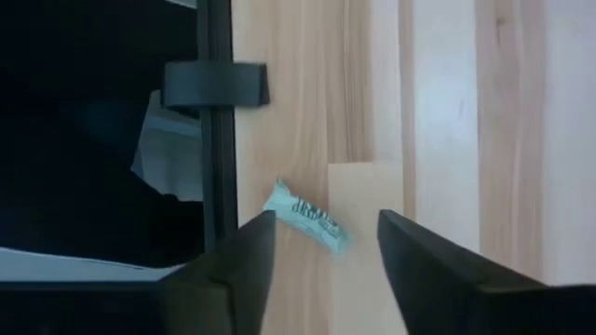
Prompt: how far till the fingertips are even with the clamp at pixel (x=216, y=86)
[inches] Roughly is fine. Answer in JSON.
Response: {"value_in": 3}

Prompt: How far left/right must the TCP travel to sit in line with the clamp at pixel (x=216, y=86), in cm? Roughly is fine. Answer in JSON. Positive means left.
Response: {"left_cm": 6}

